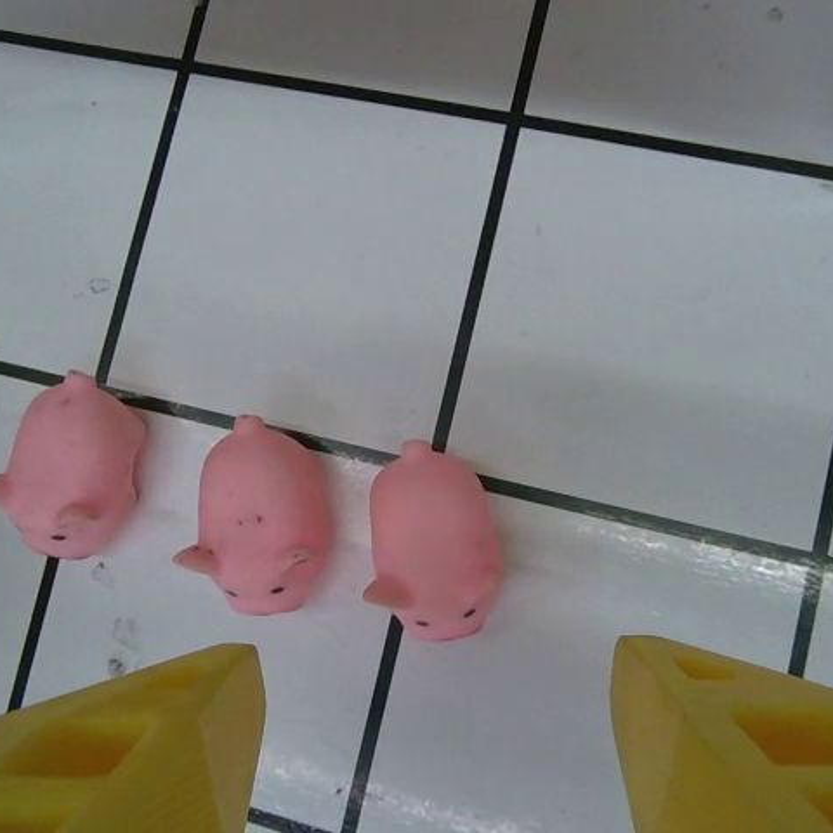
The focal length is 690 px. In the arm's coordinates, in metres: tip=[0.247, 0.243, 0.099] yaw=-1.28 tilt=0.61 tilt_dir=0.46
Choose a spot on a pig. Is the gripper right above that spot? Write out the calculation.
Pig: pixel (429, 540)
Going straight down, the gripper lands at: (466, 612)
Gap right in the image: about -0.008 m
Gap up in the image: about 0.016 m
Image right, in the arm's axes = (cos(yaw), sin(yaw)) = (cos(-1.28), sin(-1.28)) = (0.287, -0.958)
Image up, in the arm's axes = (-sin(yaw), cos(yaw)) = (0.958, 0.287)
Move = gap right * image right + gap up * image up = -0.008 * (0.287, -0.958) + 0.016 * (0.958, 0.287) = (0.013, 0.012) m
Goal = tip + move = (0.247, 0.243) + (0.013, 0.012) = (0.260, 0.255) m
Distance to move = sqrt(0.013^2 + 0.012^2) = 0.018 m
Lined up (within 0.02 m)? 0.018 < 0.02, so yes
